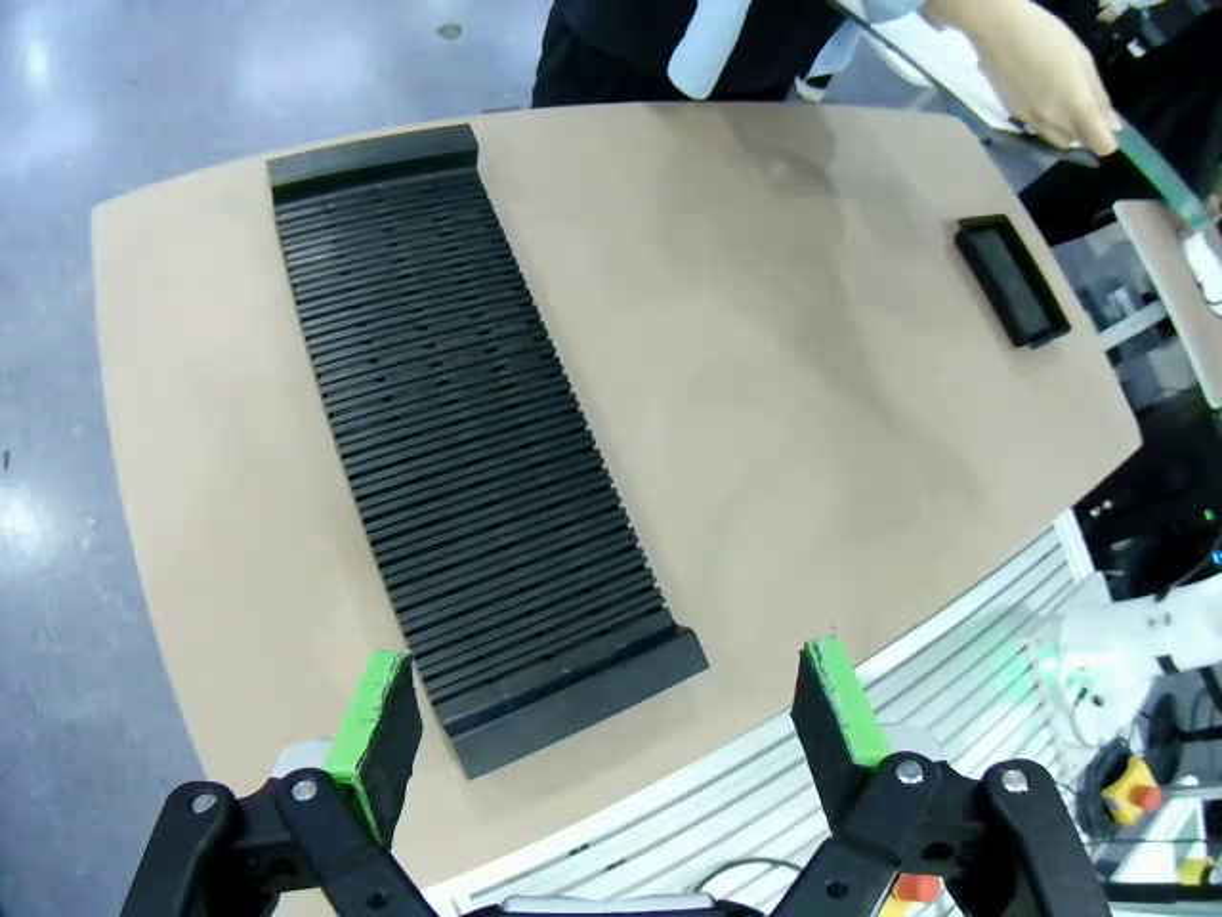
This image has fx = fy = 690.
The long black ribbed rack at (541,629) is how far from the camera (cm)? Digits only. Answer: 45.0
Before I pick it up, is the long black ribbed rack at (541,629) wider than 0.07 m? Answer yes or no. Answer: yes
